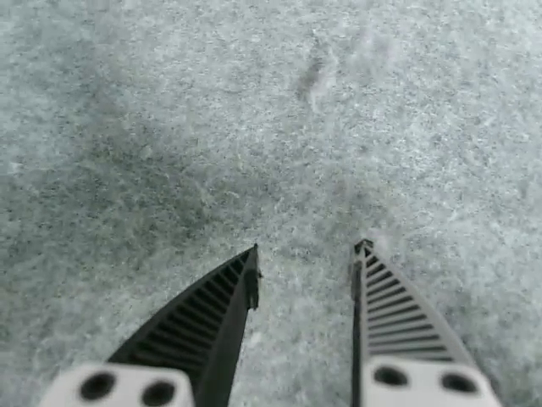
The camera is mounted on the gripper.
Is the surface at x=257, y=18 more in the foreground than the surface at x=20, y=337? Return a boolean.
=> false
Identify the one closer to the camera: the surface at x=151, y=287 or the surface at x=526, y=111. Tell me briefly.
=> The closer one is the surface at x=151, y=287.
Which has more distance from the camera: the surface at x=475, y=78 or the surface at x=43, y=384? Tell me briefly.
=> The surface at x=475, y=78 is further away.
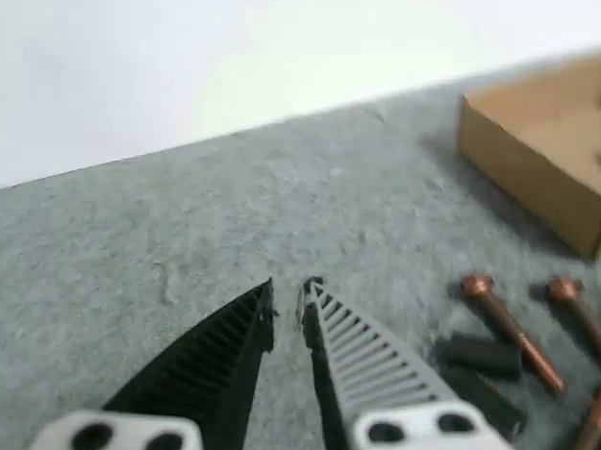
Is the surface at x=101, y=98 more in the foreground than the surface at x=308, y=202? Return a boolean.
=> false
Identify the one closer to the camera: the surface at x=434, y=243 or the surface at x=438, y=426. Tell me briefly.
=> The closer one is the surface at x=438, y=426.
Which has more distance from the camera: the surface at x=386, y=114 or the surface at x=340, y=276? Tell me briefly.
=> The surface at x=386, y=114 is further away.
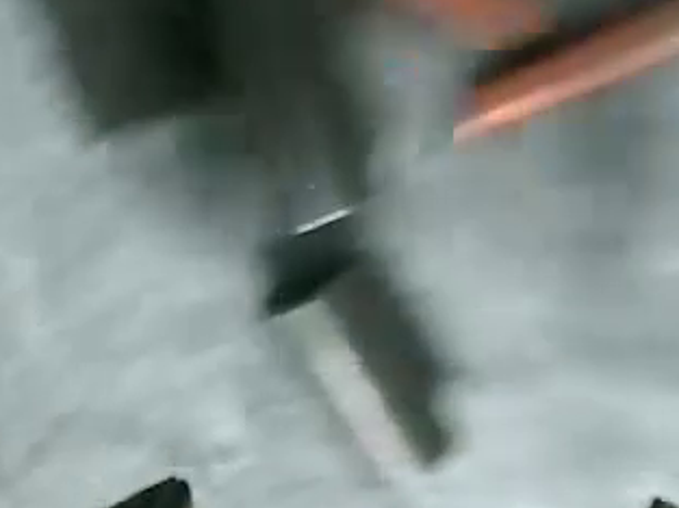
Is the surface at x=382, y=181 more in the foreground than the surface at x=246, y=33? Return a boolean.
=> false
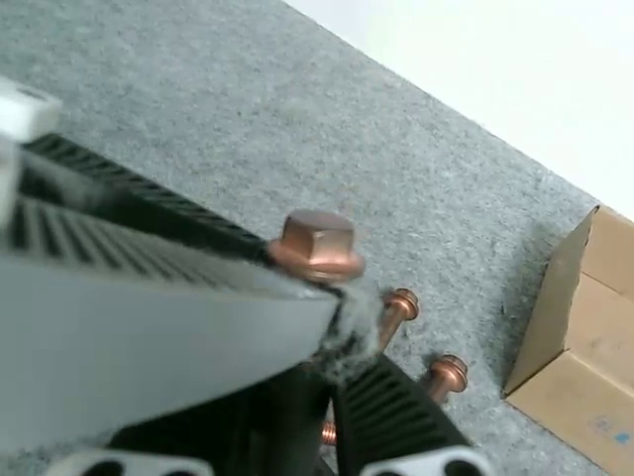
Is the surface at x=314, y=146 more in the foreground than the surface at x=126, y=213? Return a boolean.
=> false
